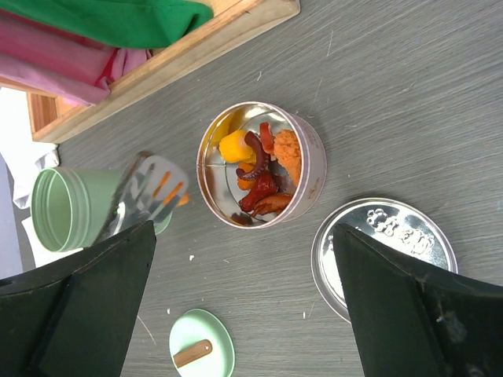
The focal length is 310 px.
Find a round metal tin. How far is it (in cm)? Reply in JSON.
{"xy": [388, 220], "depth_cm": 31.1}
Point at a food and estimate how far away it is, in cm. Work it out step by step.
Location: (287, 148)
Edge pixels: (283, 129), (291, 179)
Size in pixels = √((291 - 283)² + (179 - 129)²) = 51 px
Actual size ≈ 5.4 cm
Distance from the camera = focal length × actual size / size in pixels = 310 × 5.4 / 51 = 32.8 cm
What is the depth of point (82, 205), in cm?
36.1
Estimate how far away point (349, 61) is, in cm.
32.8
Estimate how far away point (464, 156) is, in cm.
27.7
